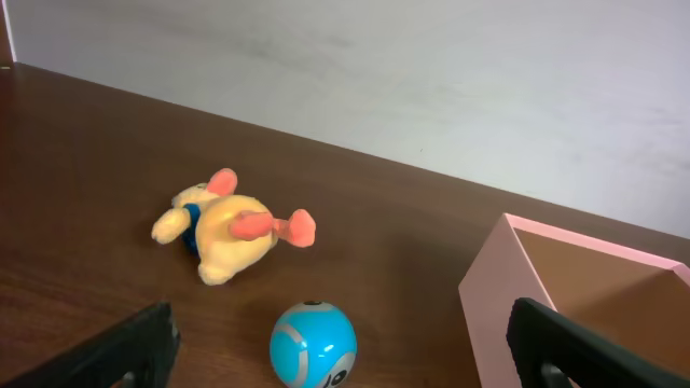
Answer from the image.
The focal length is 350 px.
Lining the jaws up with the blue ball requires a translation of 2.0 cm left and 10.2 cm down.
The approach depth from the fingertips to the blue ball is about 8.4 cm.
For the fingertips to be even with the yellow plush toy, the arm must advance 14.6 cm.
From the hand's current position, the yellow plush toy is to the left.
